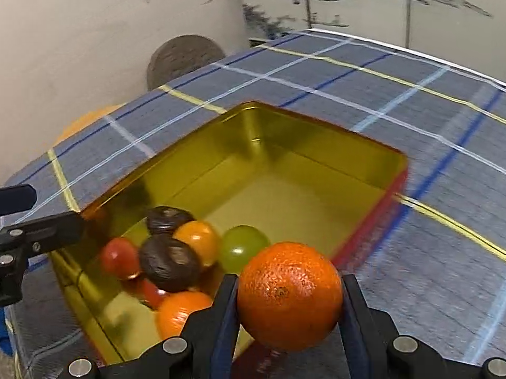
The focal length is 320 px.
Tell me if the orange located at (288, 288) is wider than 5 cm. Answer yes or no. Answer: no
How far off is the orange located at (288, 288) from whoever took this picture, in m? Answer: around 0.098 m
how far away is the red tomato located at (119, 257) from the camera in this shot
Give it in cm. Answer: around 21.2 cm
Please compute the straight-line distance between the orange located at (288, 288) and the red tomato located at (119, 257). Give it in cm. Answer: around 16.8 cm
